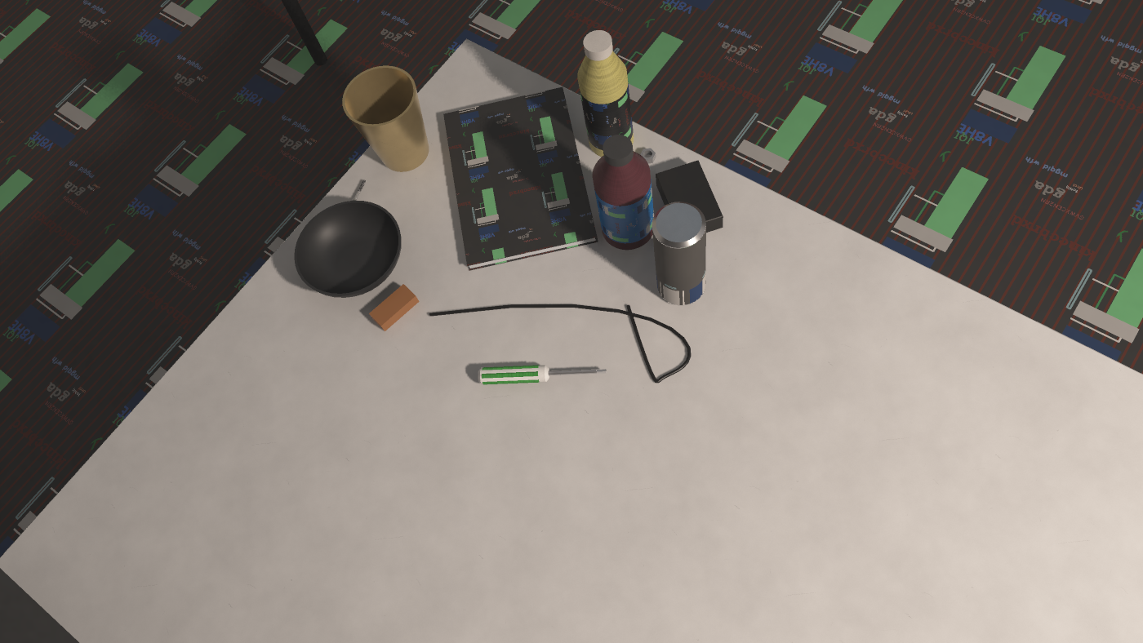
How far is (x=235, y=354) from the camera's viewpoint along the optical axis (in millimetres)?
1095

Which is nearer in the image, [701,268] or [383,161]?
[701,268]

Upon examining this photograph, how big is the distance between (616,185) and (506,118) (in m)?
0.253

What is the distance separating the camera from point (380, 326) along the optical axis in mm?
1080

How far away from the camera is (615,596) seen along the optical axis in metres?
0.928

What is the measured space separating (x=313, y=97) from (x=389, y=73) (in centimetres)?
99.5

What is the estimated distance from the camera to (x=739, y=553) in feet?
3.056

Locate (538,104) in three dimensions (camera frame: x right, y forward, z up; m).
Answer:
(-0.041, 1.181, 0.266)

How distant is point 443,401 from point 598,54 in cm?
40.2

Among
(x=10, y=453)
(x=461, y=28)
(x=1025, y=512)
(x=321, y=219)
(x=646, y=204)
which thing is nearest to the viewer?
(x=1025, y=512)

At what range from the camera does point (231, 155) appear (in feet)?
6.542

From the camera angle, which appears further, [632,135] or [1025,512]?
[632,135]

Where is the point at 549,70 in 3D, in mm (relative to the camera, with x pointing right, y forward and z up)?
(-46, 1989, 519)

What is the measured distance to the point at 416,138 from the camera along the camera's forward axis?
113.2cm

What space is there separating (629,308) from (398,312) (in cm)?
25.9

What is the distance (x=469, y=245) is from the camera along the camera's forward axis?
1106mm

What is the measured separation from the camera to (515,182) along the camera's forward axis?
3.727 ft
